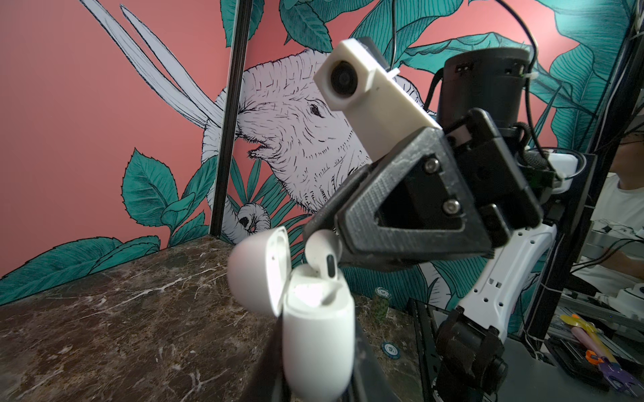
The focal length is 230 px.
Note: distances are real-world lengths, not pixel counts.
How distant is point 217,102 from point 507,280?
34.77 inches

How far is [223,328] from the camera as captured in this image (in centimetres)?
44.2

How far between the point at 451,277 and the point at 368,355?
71.4cm

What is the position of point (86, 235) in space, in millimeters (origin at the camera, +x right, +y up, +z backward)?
(-526, -90, -519)

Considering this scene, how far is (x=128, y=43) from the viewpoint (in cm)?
51.7

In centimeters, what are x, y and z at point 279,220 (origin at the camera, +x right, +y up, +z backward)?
(-12.7, -9.0, -81.6)

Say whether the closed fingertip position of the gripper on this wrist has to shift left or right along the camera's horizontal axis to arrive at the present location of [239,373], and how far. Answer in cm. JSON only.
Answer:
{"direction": "left", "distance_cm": 12.1}

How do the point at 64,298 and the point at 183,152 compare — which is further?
the point at 183,152

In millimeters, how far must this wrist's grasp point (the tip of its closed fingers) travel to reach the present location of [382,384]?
37

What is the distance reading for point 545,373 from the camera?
0.503 metres

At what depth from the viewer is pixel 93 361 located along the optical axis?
33.5 cm

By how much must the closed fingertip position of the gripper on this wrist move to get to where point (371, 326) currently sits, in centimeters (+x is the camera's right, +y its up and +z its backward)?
(13.4, -24.3, -44.1)

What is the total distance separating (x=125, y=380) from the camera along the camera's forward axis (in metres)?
0.319

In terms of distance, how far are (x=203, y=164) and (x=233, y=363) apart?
604 mm

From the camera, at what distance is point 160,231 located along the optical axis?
68.6 centimetres

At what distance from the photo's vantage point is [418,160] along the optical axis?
111 mm

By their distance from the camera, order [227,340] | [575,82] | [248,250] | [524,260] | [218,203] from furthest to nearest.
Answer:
[218,203] > [575,82] > [227,340] > [524,260] > [248,250]

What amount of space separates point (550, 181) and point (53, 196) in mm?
780

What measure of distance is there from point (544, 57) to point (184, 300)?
0.995 metres

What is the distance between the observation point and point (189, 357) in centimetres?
37.1

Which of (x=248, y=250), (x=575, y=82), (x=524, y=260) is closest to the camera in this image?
(x=248, y=250)

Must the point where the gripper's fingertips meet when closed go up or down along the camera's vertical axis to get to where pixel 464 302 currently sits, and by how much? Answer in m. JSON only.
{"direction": "down", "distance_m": 0.115}

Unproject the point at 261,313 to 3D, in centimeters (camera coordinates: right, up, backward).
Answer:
(-1.6, -3.3, -6.8)

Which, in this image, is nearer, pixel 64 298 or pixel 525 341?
pixel 64 298

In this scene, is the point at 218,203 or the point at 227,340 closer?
the point at 227,340

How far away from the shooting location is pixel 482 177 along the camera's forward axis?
0.393 feet

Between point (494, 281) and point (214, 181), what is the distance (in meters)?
0.845
